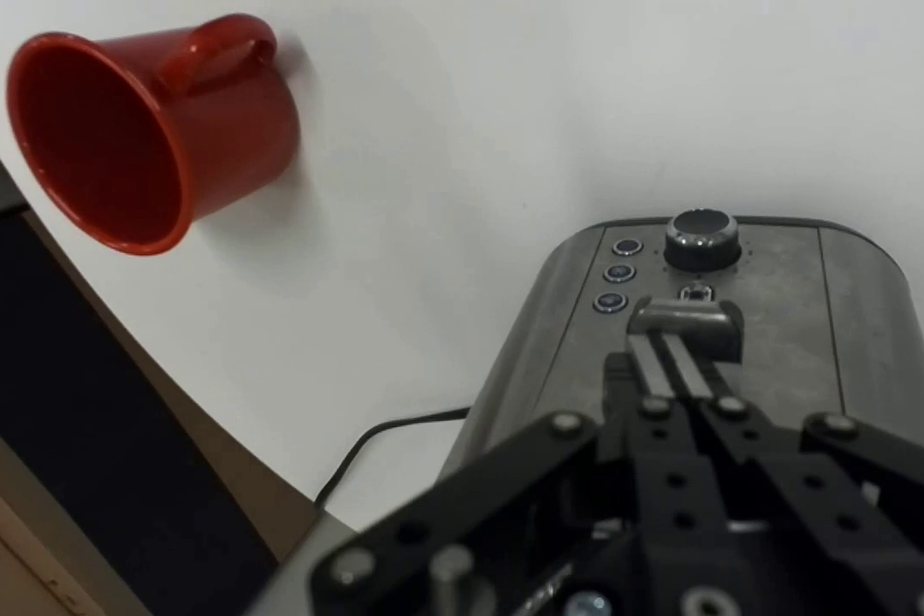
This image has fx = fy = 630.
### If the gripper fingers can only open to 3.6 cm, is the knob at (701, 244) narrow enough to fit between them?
yes

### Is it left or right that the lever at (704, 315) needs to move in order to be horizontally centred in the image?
left

